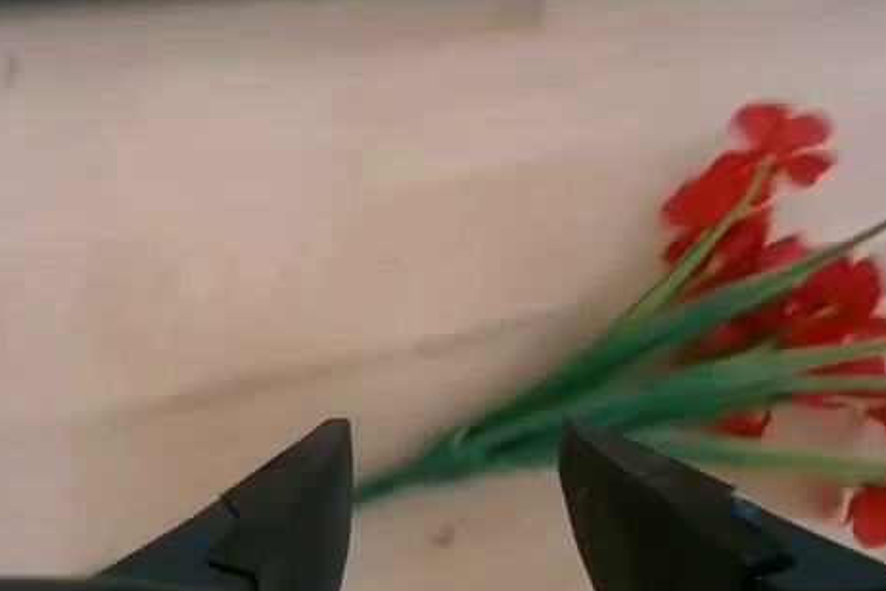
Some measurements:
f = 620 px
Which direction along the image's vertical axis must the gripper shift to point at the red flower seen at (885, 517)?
That's a move down.
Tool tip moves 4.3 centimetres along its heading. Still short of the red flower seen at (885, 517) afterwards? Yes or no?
yes
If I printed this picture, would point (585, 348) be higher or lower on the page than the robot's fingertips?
Point (585, 348) is higher in the picture.
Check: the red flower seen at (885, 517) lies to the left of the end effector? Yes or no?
no
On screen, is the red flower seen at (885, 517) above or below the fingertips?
The red flower seen at (885, 517) appears below the fingertips in the 2D image.
